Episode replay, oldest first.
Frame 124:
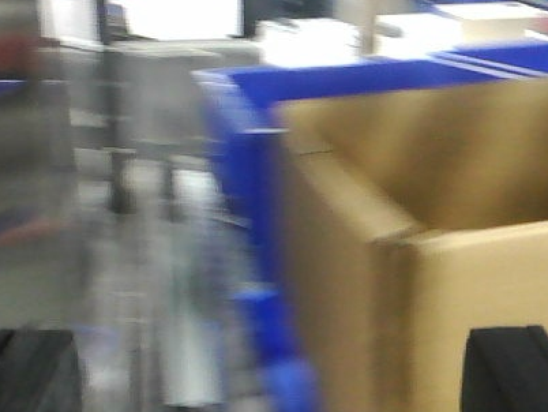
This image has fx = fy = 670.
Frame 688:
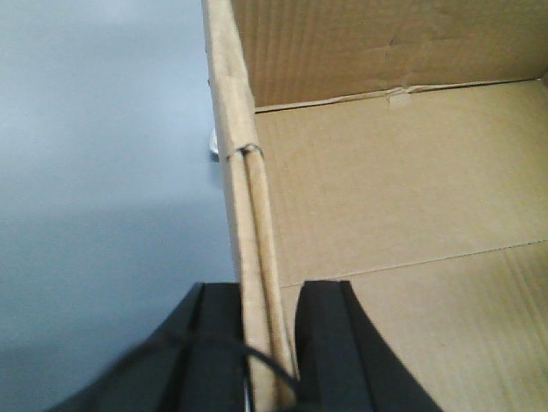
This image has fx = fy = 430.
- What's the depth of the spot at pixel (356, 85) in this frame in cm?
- 33.9 cm.
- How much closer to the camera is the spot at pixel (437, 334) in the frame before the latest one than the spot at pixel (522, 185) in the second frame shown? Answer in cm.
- 8.8 cm.
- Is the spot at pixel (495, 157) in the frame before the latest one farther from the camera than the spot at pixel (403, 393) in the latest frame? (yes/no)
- Yes.
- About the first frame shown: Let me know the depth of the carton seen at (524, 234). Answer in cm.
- 24.1 cm.
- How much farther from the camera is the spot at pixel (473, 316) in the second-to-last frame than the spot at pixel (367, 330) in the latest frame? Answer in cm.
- 15.8 cm.
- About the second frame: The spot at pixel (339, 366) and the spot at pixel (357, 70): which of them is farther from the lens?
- The spot at pixel (357, 70).
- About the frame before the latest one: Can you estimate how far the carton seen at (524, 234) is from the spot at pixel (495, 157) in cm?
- 33.7 cm.
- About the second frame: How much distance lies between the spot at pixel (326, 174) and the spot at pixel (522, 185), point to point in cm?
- 15.2 cm.
